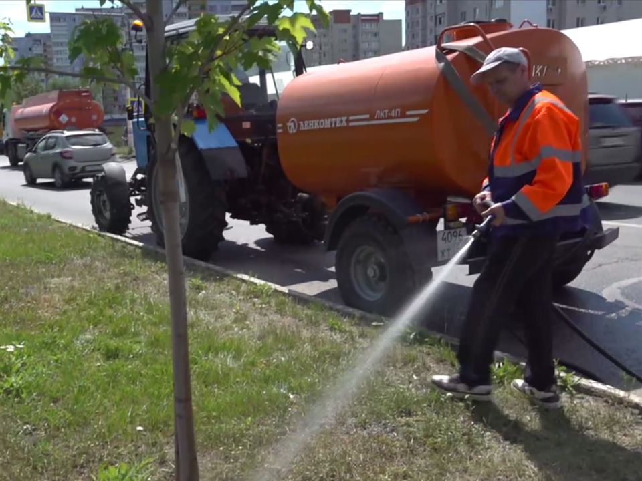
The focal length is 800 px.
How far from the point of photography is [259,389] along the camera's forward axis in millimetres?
4531

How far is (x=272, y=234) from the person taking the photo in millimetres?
10609

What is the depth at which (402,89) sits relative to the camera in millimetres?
6039

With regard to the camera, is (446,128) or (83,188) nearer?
(446,128)

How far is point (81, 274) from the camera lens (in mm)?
7836

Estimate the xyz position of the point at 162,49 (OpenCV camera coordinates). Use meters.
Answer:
(-0.55, -0.66, 2.78)

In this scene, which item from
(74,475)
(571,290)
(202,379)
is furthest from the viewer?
(571,290)

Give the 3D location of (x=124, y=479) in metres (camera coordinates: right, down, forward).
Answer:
(-0.85, 1.04, 3.48)

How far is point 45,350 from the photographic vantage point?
5332 millimetres

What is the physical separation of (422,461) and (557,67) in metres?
3.69

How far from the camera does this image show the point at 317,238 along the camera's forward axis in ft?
32.4

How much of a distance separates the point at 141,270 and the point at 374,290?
2583 millimetres

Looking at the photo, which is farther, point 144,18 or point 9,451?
point 9,451

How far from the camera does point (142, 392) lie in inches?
176

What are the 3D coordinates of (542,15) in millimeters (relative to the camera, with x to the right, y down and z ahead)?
(16610, -16860, 60250)

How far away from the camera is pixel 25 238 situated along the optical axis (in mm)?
10039

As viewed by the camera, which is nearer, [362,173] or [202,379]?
[202,379]

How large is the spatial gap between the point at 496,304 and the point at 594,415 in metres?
0.76

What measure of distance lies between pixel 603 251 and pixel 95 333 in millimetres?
5874

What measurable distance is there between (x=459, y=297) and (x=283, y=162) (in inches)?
81.0

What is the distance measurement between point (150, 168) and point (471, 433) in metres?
6.54

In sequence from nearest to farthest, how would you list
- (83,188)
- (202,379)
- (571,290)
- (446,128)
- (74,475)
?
(74,475) → (202,379) → (446,128) → (571,290) → (83,188)

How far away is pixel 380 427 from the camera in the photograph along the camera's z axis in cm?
407
